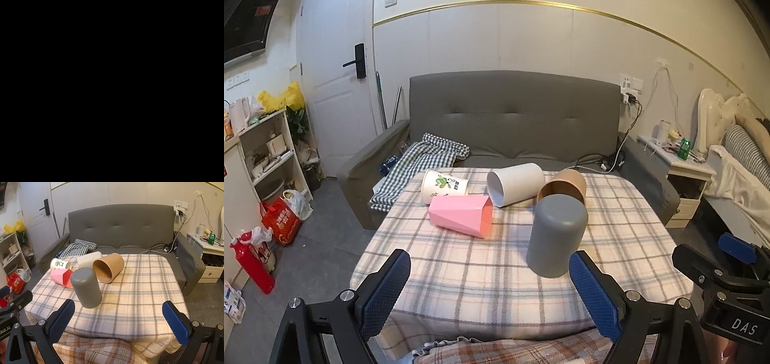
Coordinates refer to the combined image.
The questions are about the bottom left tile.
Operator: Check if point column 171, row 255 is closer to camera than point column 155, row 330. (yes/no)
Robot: No
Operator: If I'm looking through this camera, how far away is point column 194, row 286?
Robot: 58.7 cm
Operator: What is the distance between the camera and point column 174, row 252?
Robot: 86.9 cm
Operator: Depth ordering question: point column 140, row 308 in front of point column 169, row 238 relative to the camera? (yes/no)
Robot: Yes
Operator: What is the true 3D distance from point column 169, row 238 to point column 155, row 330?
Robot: 94.0 cm
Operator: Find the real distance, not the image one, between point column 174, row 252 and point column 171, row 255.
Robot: 6.6 cm
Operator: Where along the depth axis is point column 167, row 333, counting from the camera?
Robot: 19.3 cm
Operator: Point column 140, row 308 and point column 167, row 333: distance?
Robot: 10.4 cm
